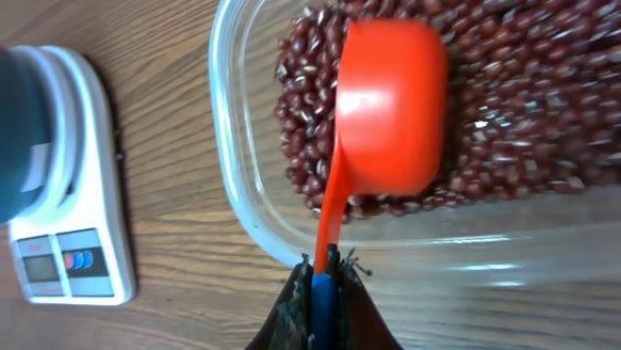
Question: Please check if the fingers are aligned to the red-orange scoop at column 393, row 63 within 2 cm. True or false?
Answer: False

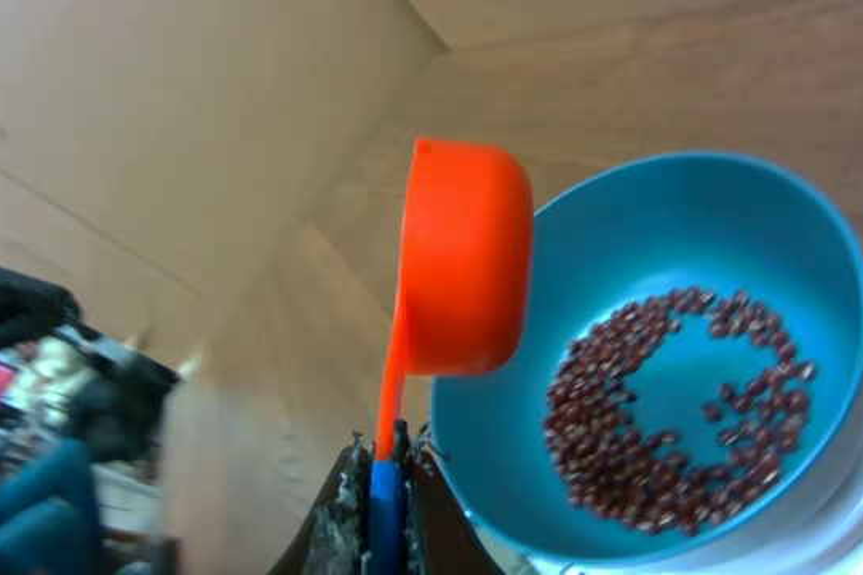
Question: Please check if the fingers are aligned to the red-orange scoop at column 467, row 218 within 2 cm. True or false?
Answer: False

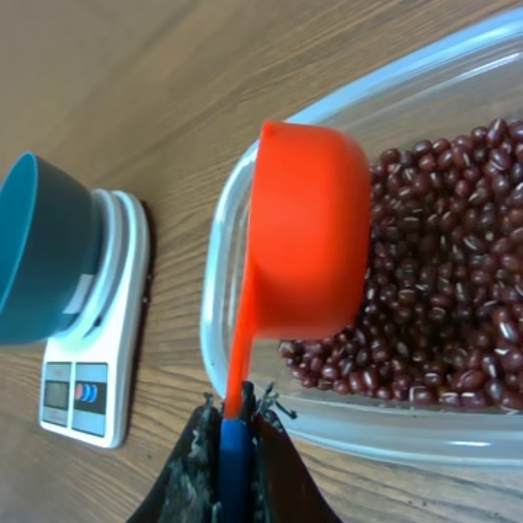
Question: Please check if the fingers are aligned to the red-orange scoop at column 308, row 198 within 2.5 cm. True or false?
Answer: False

